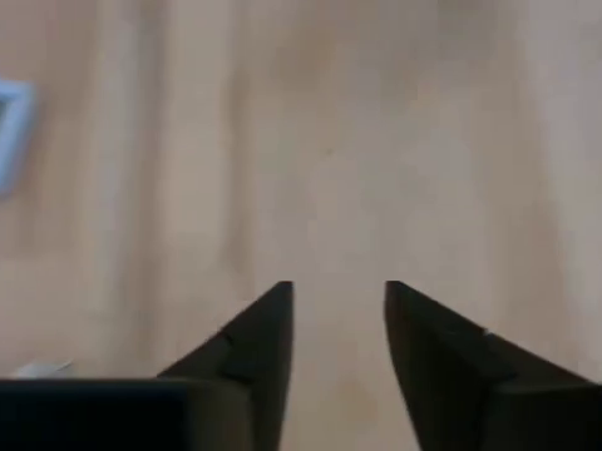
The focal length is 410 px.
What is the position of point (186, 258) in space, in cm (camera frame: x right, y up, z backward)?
(-6.2, -1.8, -21.9)

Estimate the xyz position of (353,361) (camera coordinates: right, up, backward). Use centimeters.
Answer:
(2.7, -7.0, -21.0)

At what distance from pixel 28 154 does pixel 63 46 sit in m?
0.072

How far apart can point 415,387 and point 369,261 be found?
0.467 ft

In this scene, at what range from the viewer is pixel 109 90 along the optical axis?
0.793 ft

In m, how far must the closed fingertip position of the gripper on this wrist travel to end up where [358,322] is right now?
0.114

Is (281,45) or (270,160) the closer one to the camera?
(270,160)

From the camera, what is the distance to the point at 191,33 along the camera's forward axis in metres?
0.257

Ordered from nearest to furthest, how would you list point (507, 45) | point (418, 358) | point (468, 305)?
point (418, 358)
point (468, 305)
point (507, 45)

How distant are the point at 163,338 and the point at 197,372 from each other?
0.528 feet

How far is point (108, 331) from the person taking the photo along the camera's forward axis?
8.11 inches

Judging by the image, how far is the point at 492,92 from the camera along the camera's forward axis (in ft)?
0.856

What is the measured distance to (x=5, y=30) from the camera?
247mm

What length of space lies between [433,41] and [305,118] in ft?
0.339

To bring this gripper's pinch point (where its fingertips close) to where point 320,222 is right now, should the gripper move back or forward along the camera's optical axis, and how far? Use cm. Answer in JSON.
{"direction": "forward", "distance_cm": 12.1}

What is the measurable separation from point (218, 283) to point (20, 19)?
8.14 inches

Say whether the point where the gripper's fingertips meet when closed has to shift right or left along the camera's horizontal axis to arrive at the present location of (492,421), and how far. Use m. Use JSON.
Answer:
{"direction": "right", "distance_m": 0.017}

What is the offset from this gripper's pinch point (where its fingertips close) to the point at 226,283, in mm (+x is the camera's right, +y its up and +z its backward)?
(-50, -11, -108)

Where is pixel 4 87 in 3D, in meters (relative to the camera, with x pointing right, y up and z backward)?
(-0.168, 0.078, -0.229)

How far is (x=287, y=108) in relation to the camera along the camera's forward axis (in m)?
0.247

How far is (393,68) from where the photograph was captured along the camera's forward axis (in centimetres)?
26.0

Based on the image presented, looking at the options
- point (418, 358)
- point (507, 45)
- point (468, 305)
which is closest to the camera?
point (418, 358)

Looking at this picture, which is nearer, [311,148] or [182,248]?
[182,248]

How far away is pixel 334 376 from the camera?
208mm

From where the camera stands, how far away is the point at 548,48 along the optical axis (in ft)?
0.897

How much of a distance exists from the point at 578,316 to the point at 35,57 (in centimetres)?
34.9

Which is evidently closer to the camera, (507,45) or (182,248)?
(182,248)
